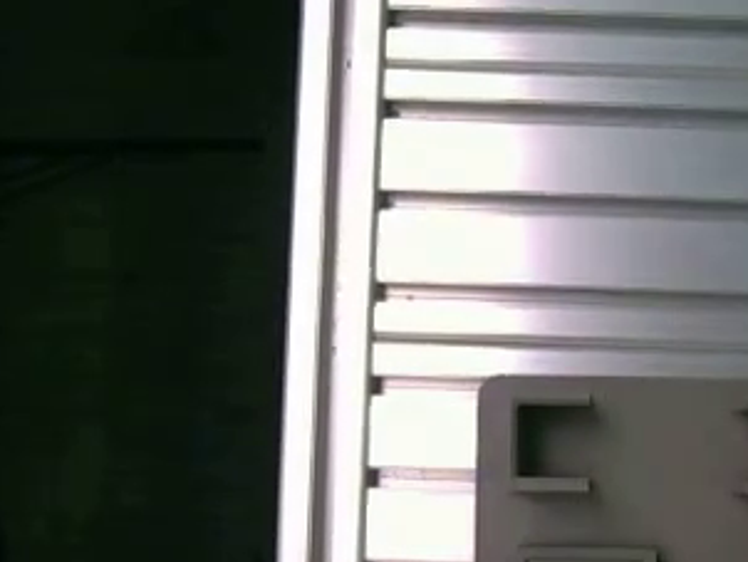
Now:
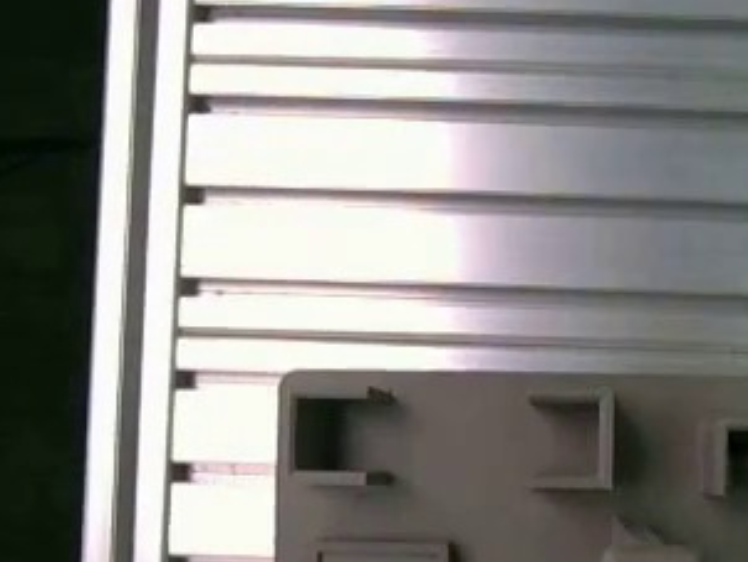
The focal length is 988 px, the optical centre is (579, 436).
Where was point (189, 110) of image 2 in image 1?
[383, 115]
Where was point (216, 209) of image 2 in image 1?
[408, 213]
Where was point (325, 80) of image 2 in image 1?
[520, 85]
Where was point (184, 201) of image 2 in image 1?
[378, 206]
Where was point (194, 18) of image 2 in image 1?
[387, 23]
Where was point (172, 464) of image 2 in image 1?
[367, 469]
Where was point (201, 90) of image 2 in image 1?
[395, 95]
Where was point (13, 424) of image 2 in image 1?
[78, 425]
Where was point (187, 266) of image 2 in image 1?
[381, 271]
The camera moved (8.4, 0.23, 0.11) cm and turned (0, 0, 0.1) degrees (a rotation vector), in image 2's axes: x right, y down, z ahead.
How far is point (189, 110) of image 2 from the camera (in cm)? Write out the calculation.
In image 1: (383, 115)
Lens distortion: small
Corrected for the turn = (383, 115) rotated by (0, 0, -0.1) degrees = (382, 115)
Shift in x = 382 − 189 = 193 px
Pixels from centre = 382 − 579 = -197 px
Depth = (focal length × move right − pixels from centre × move ahead) ÷ shift = (988 × 8.4 − (-197) × 0.11) ÷ 193 = (8299.2 − (-21.67)) ÷ 193 = 8320.87 ÷ 193 = 43.1 cm
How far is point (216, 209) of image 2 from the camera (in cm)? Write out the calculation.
In image 1: (408, 213)
Lens distortion: small
Corrected for the turn = (408, 213) rotated by (0, 0, -0.1) degrees = (408, 213)
Shift in x = 408 − 216 = 192 px
Pixels from centre = 408 − 579 = -171 px
Depth = (focal length × move right − pixels from centre × move ahead) ÷ shift = (988 × 8.4 − (-171) × 0.11) ÷ 192 = (8299.2 − (-18.81)) ÷ 192 = 8318.01 ÷ 192 = 43.3 cm
